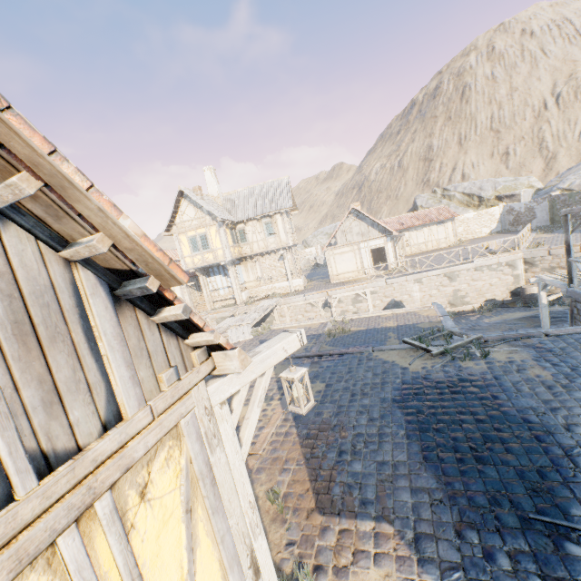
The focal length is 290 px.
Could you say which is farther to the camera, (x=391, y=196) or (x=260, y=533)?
(x=391, y=196)

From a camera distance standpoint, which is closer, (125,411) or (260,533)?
(125,411)

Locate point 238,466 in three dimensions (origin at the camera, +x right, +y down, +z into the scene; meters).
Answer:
(-0.50, 1.69, 2.80)

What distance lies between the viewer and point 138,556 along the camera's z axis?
1.77 meters

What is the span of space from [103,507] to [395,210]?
71.4 m

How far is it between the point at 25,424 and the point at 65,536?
1.92 feet

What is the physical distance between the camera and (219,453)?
8.57 ft

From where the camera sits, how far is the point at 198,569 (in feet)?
7.15

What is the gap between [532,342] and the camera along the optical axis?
780cm

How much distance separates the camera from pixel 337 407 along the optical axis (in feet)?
22.8

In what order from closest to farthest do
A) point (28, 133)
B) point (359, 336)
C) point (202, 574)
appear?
point (28, 133), point (202, 574), point (359, 336)

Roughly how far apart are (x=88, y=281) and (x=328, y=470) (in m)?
5.02

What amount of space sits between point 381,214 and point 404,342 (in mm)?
64674

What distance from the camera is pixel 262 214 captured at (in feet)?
80.2

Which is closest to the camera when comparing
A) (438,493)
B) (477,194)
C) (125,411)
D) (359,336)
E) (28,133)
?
(28,133)

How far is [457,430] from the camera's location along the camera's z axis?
533 cm

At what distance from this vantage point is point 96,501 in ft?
5.15

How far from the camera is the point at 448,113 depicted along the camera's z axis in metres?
71.2

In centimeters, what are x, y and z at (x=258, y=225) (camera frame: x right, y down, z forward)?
(-278, -559, 2503)

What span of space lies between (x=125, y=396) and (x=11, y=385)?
1.96ft

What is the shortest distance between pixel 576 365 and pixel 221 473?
7910 mm

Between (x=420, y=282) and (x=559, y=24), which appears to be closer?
(x=420, y=282)

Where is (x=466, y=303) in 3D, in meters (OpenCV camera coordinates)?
(12.56, 0.94, 20.77)
